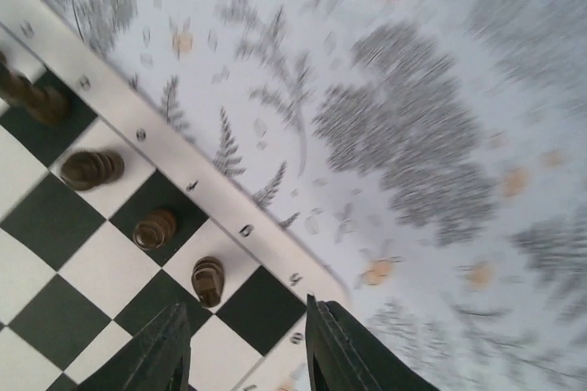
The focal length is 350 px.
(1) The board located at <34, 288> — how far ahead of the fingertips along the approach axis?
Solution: 65 millimetres
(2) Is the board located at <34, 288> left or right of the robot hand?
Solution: left
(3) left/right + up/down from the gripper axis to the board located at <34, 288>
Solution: left: 112 millimetres, then down: 45 millimetres
